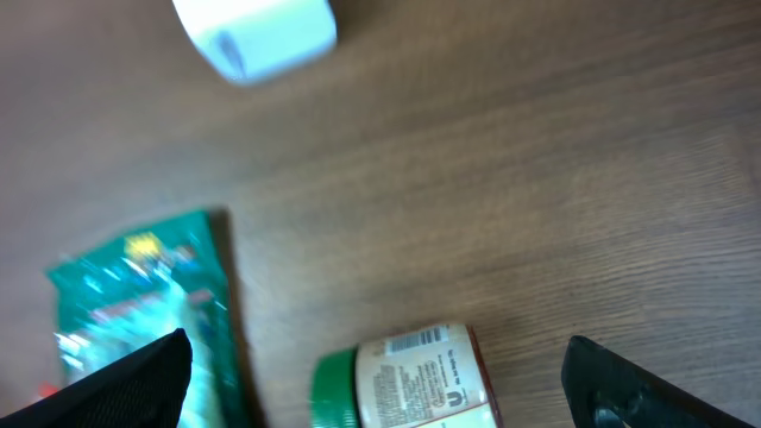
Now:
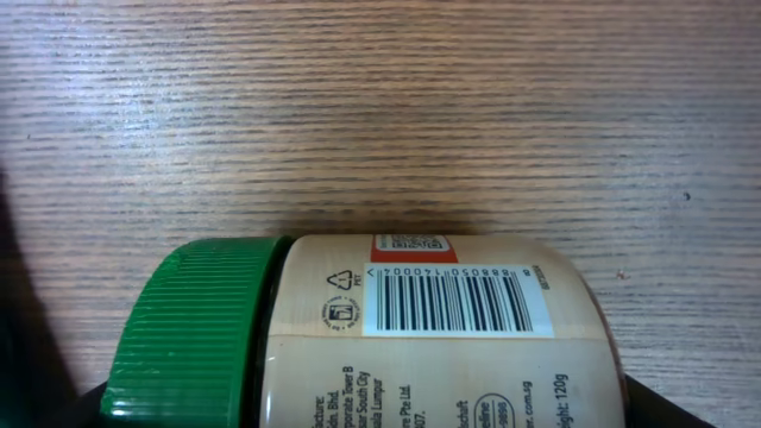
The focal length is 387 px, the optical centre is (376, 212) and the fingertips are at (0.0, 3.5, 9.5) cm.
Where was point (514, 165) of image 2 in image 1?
[467, 298]
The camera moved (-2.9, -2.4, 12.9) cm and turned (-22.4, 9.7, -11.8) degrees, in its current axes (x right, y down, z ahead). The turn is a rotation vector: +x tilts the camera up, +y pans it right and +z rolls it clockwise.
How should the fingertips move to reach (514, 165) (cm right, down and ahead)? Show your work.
Same point in image 1: (467, 298)
Lens distortion: small
Without the rotation = (467, 298) rotated by (22.4, -9.7, 11.8) degrees = (395, 155)
Shift in x = 395 - 514 = -119 px
Pixels from centre = 395 - 376 = 19 px
Depth = (focal length · move right - pixels from centre · move ahead) / shift = (387 · (-2.9) - 19 · 12.9) / (-119) = (-1122.3 - 245.1) / (-119) = -1367.4 / (-119) = 11.5 cm
Right of the camera = (x - centre x) · depth / focal length = (514 - 376) · 11.5 / 387 = 4.1 cm
Down from the camera = (y - centre y) · depth / focal length = (165 - 212) · 11.5 / 387 = -1.4 cm
From the fingertips = (right, down, depth) - fingertips = (4.1, -1.4, 11.5) - (0.0, 3.5, 9.5) = (4.1, -4.9, 2.0) cm
Between the fingers? no
